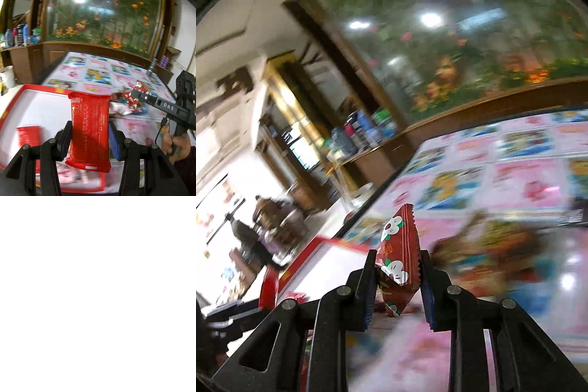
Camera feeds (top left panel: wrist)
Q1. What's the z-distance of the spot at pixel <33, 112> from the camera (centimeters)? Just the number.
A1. 21

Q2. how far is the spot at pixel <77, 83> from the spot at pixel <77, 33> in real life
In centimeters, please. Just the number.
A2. 115

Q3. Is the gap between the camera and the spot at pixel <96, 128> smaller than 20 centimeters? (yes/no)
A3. yes

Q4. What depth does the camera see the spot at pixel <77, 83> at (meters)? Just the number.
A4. 0.36

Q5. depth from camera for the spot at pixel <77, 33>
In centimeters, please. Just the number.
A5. 108

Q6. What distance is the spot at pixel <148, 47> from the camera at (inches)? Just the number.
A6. 50

